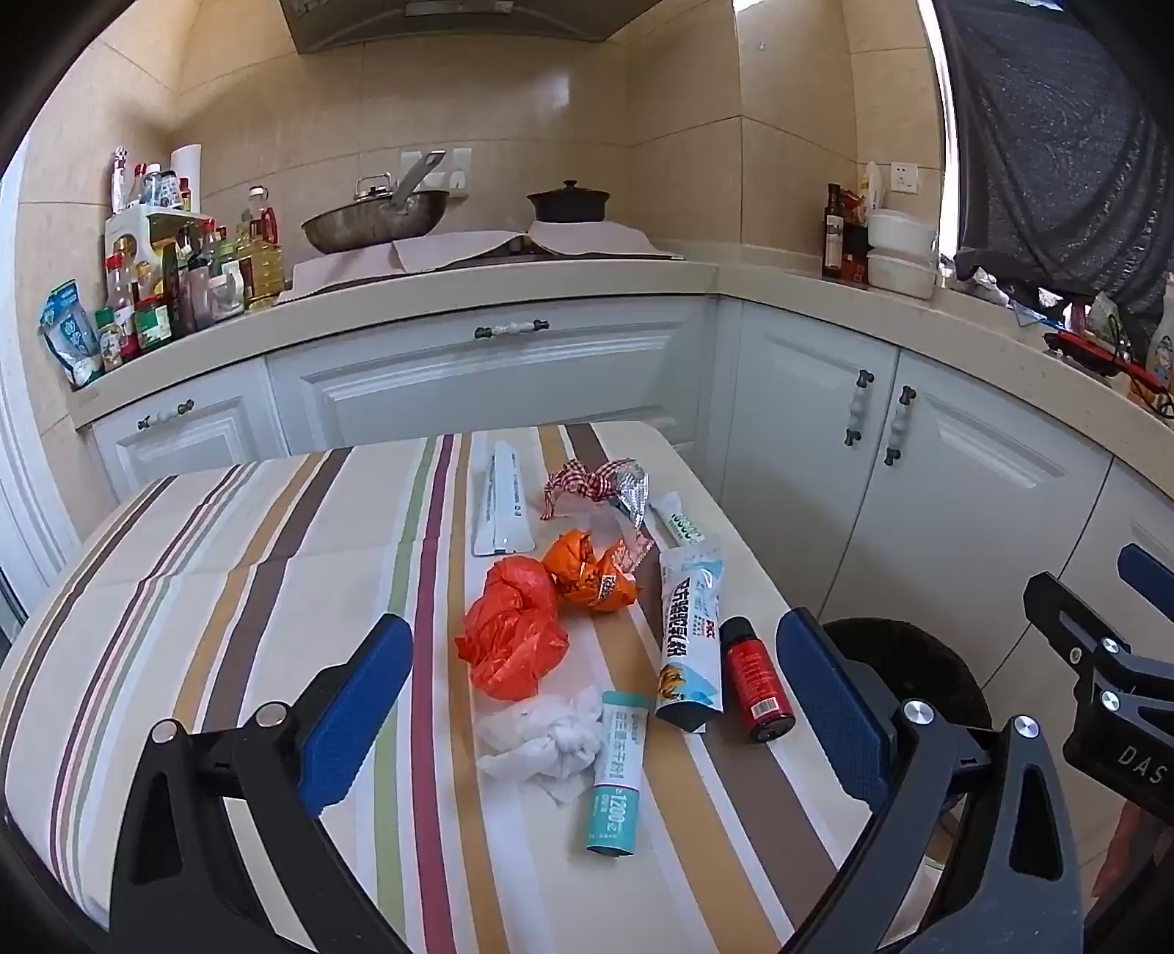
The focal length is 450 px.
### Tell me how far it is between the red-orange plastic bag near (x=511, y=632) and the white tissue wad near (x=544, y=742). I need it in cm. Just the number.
5.8

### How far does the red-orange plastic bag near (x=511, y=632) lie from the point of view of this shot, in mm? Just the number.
205

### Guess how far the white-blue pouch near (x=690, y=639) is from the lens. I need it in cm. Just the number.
21.5

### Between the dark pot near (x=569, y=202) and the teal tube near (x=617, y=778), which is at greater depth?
dark pot

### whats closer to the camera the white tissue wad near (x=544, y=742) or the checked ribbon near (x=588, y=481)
white tissue wad

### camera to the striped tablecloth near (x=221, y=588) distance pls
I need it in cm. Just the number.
26.4

